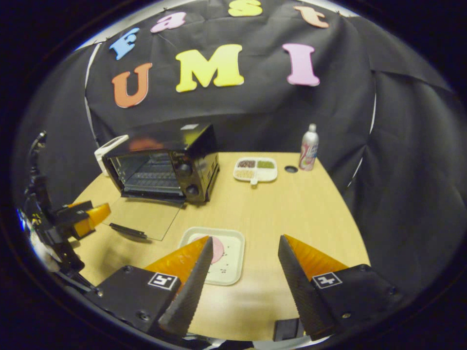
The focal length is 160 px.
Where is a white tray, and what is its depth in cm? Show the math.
Location: (264, 174)
Edge pixels: (233, 171), (277, 171)
Apparent span = 277 − 233 = 44 px
Real span ≈ 15.6 cm
Depth = focal length × real span ÷ apparent span = 160 × 15.6 ÷ 44 = 56.7 cm
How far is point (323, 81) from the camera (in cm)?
50.7
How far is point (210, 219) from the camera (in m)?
0.386
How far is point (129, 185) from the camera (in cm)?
43.6
